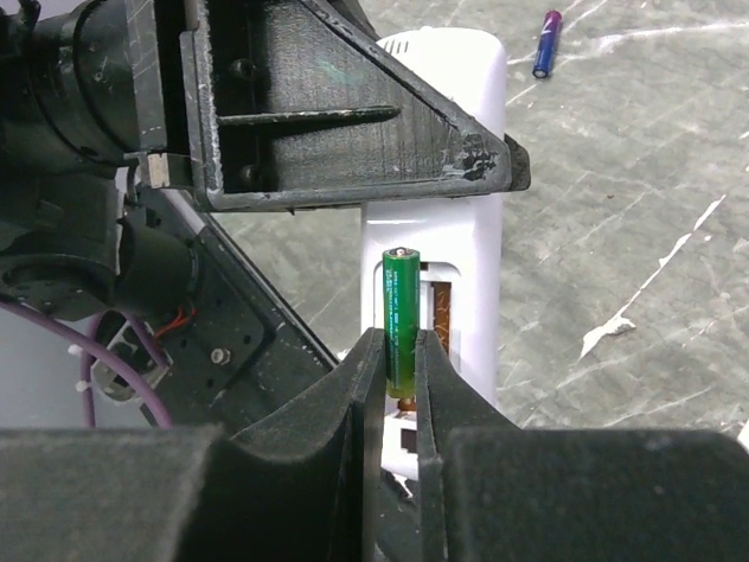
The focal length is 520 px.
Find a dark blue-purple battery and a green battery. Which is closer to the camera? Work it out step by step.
Dark blue-purple battery: pixel (552, 19), depth ≈ 32.6 cm
Green battery: pixel (402, 260), depth ≈ 13.7 cm
Depths: 13.7 < 32.6
Closer: green battery
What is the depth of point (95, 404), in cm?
39.3
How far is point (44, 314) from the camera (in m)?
0.29
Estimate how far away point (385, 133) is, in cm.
14.2
